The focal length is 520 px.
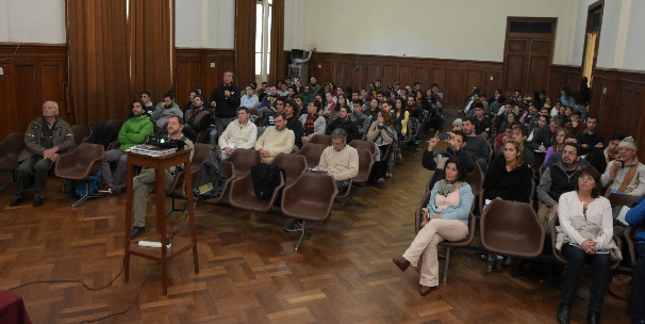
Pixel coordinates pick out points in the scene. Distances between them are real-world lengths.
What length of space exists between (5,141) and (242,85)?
23.1ft

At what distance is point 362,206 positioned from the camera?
6.67 m

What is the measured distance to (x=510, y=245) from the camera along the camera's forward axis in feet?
15.2

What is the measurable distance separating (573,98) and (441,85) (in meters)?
6.40

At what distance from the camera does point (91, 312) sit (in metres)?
3.86

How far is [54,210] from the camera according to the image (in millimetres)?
6066

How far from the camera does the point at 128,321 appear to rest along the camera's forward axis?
3.77 metres

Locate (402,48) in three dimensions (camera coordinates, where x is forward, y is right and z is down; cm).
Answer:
(1738, 267, -377)

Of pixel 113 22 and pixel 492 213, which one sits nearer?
pixel 492 213

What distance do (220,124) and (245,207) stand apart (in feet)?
11.5

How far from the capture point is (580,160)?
5551 millimetres

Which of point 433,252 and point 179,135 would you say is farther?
point 179,135

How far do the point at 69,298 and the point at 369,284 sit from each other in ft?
7.94

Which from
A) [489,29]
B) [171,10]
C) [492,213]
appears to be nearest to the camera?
[492,213]

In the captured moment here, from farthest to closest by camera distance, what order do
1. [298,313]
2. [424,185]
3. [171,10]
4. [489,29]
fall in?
[489,29], [171,10], [424,185], [298,313]

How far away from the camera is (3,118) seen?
7453 millimetres

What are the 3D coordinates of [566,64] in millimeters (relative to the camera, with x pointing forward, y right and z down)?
(14711, 6881, -2744)

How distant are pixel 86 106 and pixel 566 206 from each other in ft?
24.2

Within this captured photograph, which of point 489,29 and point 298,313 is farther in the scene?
point 489,29

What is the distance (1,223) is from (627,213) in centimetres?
614

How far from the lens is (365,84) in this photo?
18094 mm

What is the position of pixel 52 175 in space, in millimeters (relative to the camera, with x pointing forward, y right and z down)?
(6555, -3387, 167)

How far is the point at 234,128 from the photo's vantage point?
7.29 m
